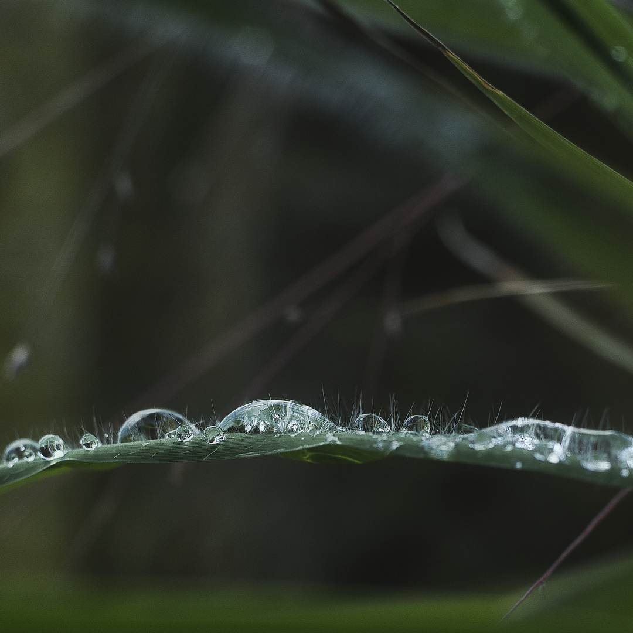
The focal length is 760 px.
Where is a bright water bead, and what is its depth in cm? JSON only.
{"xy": [275, 418], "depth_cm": 4.1}
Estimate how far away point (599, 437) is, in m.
0.04
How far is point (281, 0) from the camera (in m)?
0.06
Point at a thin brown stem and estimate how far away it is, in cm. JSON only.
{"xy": [297, 293], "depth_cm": 7.4}
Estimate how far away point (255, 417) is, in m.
0.04
